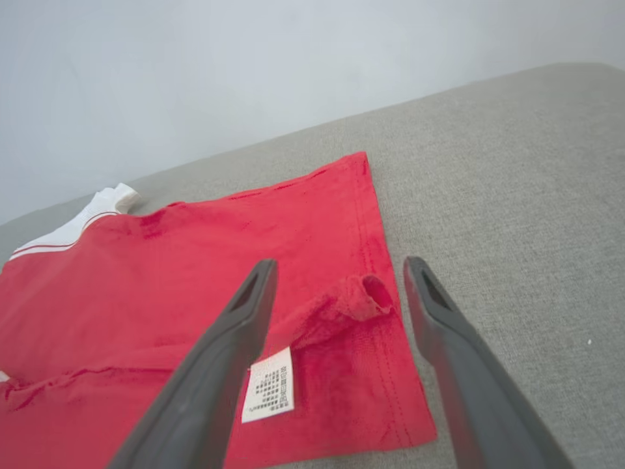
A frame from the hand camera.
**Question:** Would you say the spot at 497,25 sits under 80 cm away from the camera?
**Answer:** Yes.

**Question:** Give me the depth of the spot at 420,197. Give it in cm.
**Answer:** About 24.4 cm from the camera.

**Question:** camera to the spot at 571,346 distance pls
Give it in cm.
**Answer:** I'd say 13.6 cm.

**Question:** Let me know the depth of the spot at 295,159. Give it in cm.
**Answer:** It's 36.2 cm away.

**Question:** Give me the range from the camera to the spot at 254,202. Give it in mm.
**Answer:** Estimated at 307 mm.

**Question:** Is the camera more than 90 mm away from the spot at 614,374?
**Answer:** Yes.

